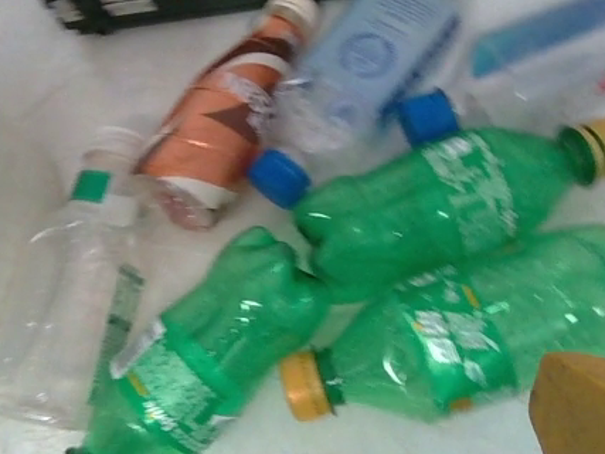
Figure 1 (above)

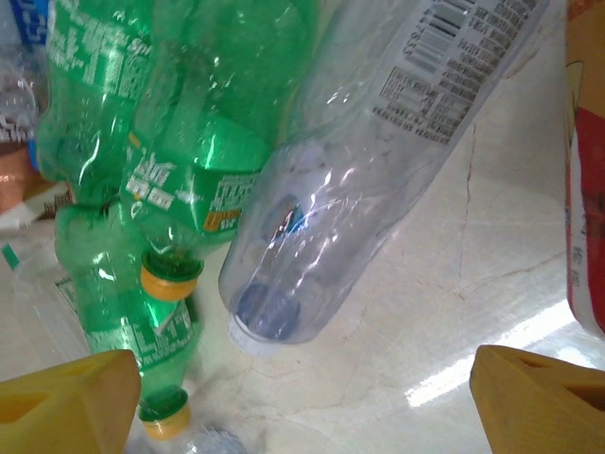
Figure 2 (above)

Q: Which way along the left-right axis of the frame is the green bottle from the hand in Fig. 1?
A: right
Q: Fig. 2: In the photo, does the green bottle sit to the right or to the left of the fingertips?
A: left
